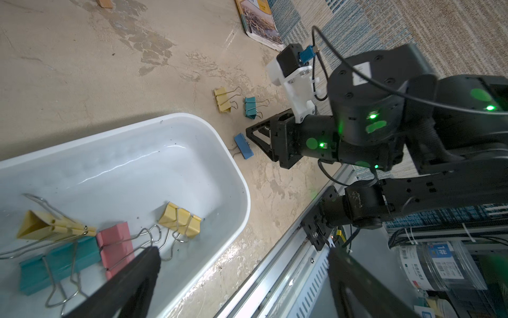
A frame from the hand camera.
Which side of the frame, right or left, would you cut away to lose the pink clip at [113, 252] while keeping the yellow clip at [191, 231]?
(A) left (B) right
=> A
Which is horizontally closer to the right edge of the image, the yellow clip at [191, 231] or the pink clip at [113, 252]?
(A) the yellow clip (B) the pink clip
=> A
